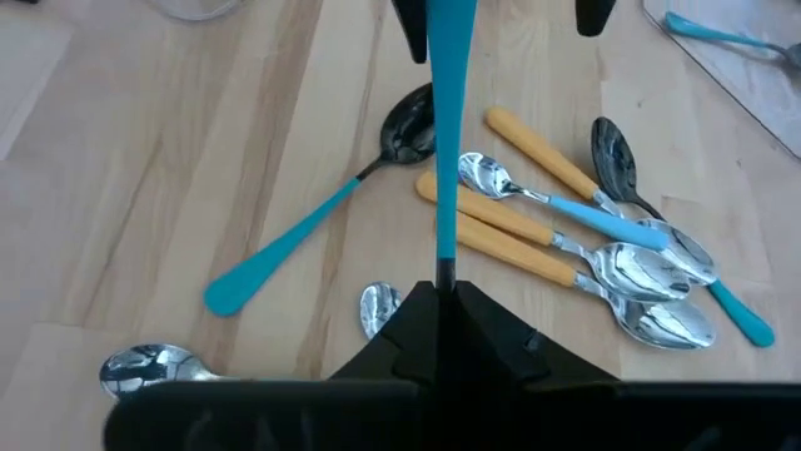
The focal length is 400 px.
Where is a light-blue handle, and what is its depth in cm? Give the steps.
Pixel: (613, 226)
Edge pixels: (548, 203), (667, 245)
Size in the image = sqrt((667 - 548)**2 + (245 - 203)**2) = 126 px
True size ~ 8.7 cm
Distance from the camera = focal length * true size / size in the image = 400 * 8.7 / 126 = 27.6 cm
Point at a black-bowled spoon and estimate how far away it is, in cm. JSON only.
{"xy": [407, 130], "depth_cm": 26.0}
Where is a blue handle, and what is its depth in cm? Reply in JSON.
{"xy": [232, 290], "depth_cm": 21.8}
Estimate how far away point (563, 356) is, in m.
0.07
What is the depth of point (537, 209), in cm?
28.1
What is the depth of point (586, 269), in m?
0.27
